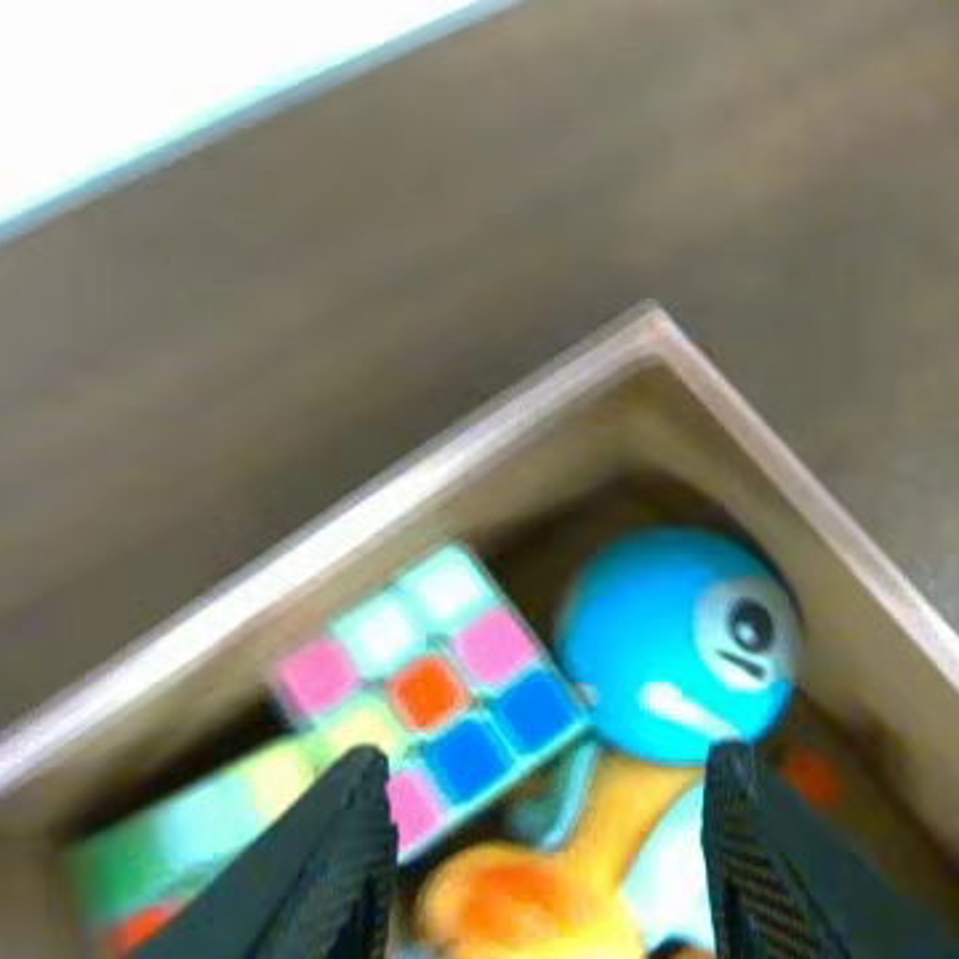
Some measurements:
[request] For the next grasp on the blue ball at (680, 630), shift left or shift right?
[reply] right
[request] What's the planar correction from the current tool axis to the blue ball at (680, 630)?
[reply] right by 2.9 cm, down by 4.4 cm
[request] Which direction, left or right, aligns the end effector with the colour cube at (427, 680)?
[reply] left
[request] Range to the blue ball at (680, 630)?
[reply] approximately 19.6 cm
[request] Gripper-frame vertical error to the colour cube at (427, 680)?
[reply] down by 6.2 cm
